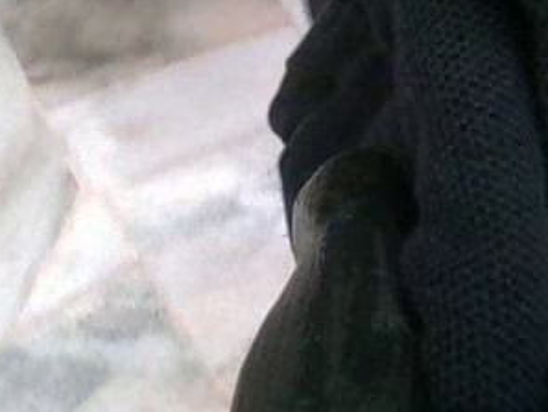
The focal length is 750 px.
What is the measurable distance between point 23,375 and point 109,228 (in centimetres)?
17.7

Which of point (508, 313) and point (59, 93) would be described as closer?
point (508, 313)

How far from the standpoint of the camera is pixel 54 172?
3.047ft

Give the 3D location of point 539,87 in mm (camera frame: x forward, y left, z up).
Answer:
(60, -22, 10)

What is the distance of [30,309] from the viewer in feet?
2.922

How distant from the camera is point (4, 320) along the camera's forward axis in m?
0.891

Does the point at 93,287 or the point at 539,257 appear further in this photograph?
the point at 93,287

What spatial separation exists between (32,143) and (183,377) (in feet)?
1.101

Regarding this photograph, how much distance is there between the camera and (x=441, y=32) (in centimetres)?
6.0

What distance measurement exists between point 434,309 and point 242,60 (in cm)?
90.1

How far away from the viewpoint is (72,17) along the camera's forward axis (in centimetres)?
98.0

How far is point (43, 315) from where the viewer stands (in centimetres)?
88.7

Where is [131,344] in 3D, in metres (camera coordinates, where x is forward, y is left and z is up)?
(0.865, 0.149, -0.148)

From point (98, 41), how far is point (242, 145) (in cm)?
23.5

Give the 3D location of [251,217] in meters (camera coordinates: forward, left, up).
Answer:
(0.885, 0.022, -0.012)

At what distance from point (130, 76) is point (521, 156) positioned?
3.036 ft

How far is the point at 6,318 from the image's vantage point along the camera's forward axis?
891mm

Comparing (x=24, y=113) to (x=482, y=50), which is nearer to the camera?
(x=482, y=50)

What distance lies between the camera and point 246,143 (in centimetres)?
91.0

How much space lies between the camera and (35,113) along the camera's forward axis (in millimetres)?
951
